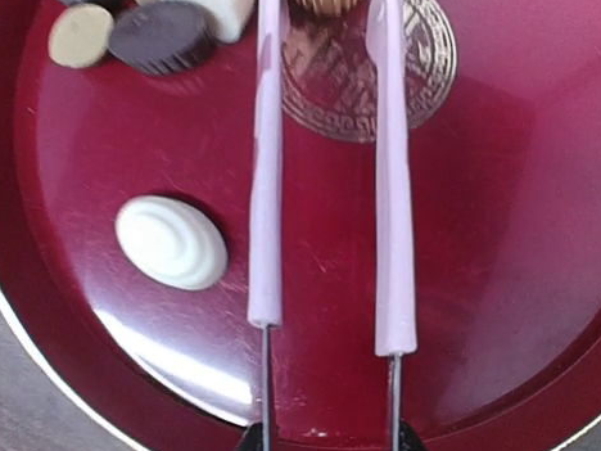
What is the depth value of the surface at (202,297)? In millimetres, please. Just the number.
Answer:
143
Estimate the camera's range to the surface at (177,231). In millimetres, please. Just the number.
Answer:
130
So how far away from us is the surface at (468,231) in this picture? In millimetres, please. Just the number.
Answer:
139
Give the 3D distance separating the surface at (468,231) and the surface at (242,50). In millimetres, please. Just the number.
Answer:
100
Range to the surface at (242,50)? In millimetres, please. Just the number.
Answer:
145
